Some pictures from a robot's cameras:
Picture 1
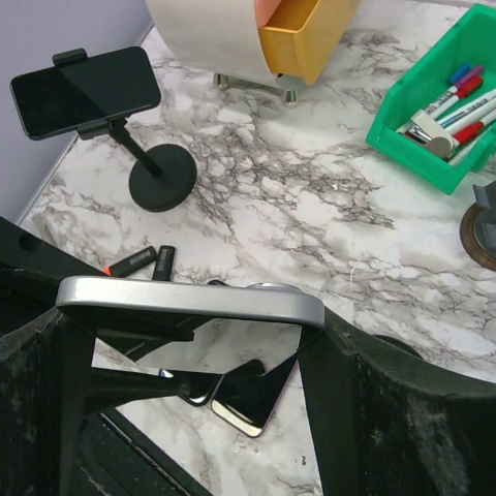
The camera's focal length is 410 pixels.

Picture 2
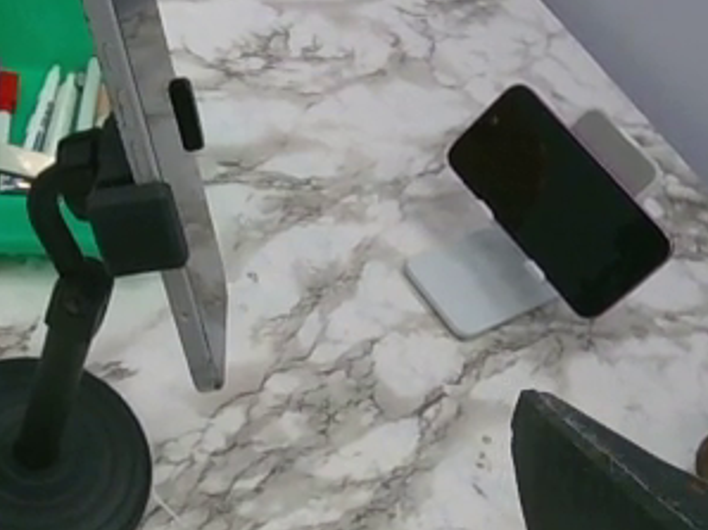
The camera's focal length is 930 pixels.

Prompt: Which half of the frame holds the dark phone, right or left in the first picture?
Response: Left.

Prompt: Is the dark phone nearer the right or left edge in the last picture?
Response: Right.

